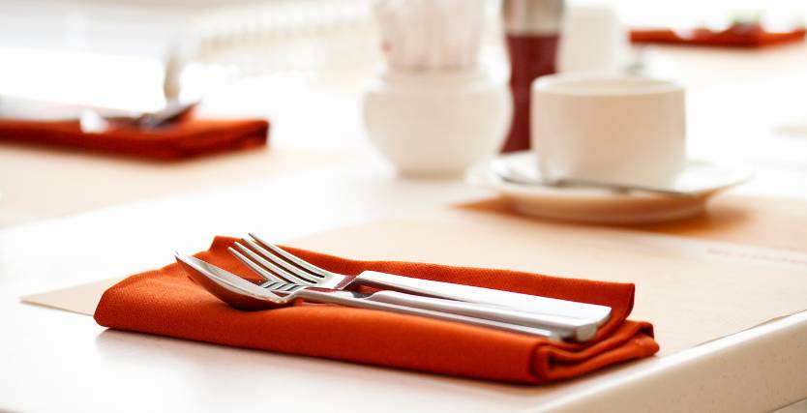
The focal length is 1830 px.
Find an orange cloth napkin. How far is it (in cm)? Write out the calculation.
Position in the image: (381, 330)
Endpoints: (99, 303), (656, 345)
Size in the image = sqrt((656 - 99)^2 + (345 - 303)^2) = 559 px
True size ≈ 22.8 cm
Depth = focal length * true size / size in the image = 1830 * 22.8 / 559 = 74.6 cm
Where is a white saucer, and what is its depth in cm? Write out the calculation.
Position in the image: (608, 199)
Endpoints: (468, 178), (749, 178)
Size in the image = 749 - 468 = 281 px
True size ≈ 15.9 cm
Depth = focal length * true size / size in the image = 1830 * 15.9 / 281 = 103.5 cm
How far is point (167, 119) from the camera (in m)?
1.391
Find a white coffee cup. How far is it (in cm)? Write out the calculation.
Position in the image: (609, 129)
Endpoints: (533, 119), (684, 136)
Size in the image = sqrt((684 - 533)^2 + (136 - 119)^2) = 152 px
True size ≈ 8.6 cm
Depth = focal length * true size / size in the image = 1830 * 8.6 / 152 = 103.5 cm
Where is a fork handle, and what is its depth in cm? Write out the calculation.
Position in the image: (487, 296)
Endpoints: (357, 277), (609, 315)
Size in the image = sqrt((609 - 357)^2 + (315 - 277)^2) = 255 px
True size ≈ 10.6 cm
Depth = focal length * true size / size in the image = 1830 * 10.6 / 255 = 76.1 cm
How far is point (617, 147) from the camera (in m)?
1.037
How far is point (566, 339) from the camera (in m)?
0.724
